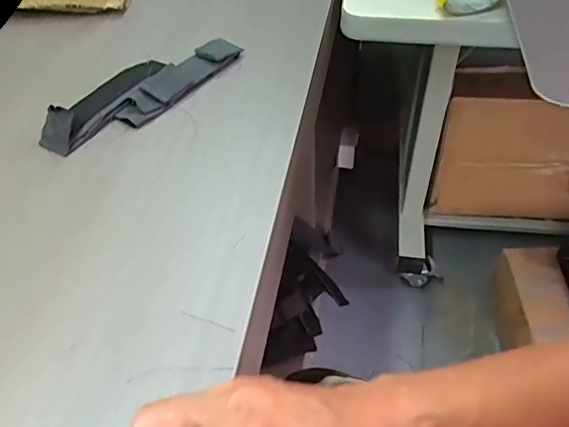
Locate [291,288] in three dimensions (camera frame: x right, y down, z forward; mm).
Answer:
(14, 152, 1043)

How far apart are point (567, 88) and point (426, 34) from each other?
0.239 m

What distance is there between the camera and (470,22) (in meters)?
0.734

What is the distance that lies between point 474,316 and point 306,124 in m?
0.641

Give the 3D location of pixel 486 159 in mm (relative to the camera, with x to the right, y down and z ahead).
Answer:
(475, -127, 1201)

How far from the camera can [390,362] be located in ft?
3.716

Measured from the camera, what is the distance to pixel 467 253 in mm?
1356

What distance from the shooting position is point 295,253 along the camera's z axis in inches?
42.34

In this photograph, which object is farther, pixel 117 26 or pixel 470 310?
pixel 470 310

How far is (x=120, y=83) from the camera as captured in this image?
0.654 metres

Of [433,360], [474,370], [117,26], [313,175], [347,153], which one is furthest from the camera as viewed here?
[347,153]

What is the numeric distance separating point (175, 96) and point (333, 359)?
2.290 ft

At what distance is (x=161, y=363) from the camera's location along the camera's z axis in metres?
0.417

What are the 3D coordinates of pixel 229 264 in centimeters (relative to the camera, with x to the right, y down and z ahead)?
(-5.2, 4.9, 48.8)

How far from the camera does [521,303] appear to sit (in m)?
1.074

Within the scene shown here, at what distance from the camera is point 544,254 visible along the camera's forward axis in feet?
3.574

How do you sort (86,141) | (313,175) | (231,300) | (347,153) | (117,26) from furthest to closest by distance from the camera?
(347,153)
(313,175)
(117,26)
(86,141)
(231,300)

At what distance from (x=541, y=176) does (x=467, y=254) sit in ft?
0.965

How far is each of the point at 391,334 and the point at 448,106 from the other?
516 mm

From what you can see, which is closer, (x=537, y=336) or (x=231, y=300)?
(x=231, y=300)

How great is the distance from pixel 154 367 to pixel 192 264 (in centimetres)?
11.1

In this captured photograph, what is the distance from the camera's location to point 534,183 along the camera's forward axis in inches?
46.10
